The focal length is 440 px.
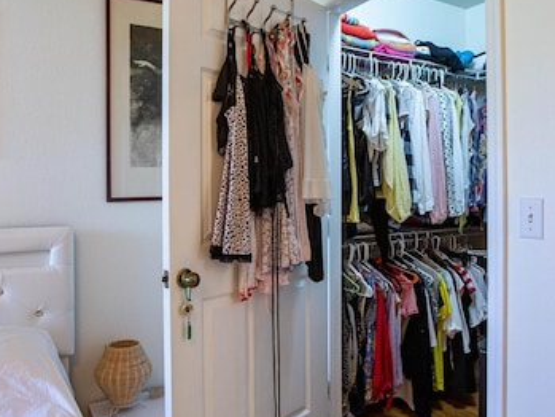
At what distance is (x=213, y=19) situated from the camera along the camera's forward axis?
1553mm

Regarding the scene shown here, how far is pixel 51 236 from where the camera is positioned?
6.25ft

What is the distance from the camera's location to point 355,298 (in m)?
2.32

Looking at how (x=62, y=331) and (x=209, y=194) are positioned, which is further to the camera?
(x=62, y=331)

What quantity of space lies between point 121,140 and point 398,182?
1.39 metres

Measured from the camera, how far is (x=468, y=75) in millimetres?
2808

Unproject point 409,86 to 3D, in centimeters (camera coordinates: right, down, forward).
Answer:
(72, -67, 236)

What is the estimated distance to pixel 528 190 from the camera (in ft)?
4.24

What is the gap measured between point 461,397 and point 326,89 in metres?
2.03

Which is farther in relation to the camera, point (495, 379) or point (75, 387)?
point (75, 387)

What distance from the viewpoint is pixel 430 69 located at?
268 cm

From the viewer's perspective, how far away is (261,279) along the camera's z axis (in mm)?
1700

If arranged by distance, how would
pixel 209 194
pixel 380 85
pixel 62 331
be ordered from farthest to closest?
pixel 380 85 > pixel 62 331 > pixel 209 194

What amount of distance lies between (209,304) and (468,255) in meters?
1.81

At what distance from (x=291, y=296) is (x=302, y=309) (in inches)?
4.2

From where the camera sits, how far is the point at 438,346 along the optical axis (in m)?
2.43

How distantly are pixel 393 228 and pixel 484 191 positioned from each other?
0.58 metres

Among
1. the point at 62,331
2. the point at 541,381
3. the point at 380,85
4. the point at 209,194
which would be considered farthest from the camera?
the point at 380,85

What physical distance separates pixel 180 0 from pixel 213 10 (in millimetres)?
149

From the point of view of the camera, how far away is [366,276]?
230 cm

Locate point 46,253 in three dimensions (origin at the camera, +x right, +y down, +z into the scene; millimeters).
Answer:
(-1003, 194, 1927)

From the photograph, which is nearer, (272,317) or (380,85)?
(272,317)

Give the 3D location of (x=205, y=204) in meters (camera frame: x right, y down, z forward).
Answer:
(-0.25, -0.02, 1.56)
